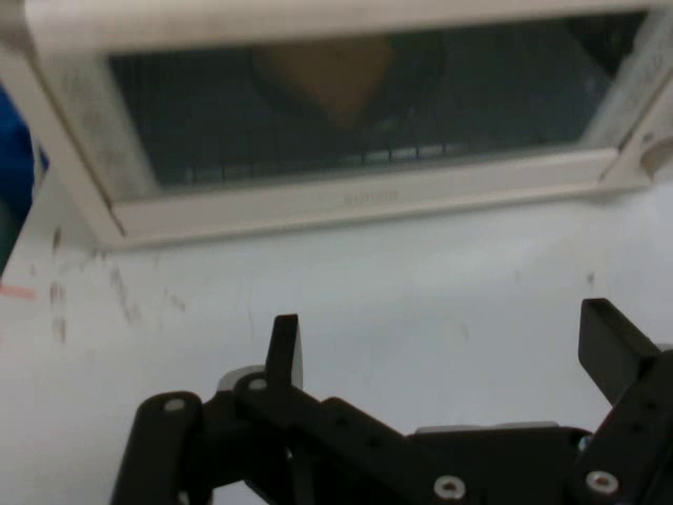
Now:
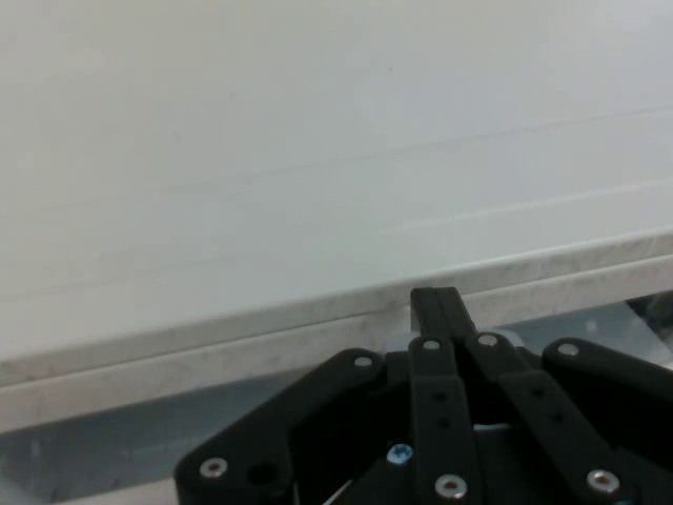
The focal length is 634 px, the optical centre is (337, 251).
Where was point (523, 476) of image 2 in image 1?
on the gripper
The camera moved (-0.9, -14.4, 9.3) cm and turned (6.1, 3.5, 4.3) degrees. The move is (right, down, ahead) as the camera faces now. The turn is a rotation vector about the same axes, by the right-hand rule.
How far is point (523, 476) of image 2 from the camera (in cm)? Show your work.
In image 1: it moves with the camera, so can't triangulate
Depth by eye ≈ 10.5 cm
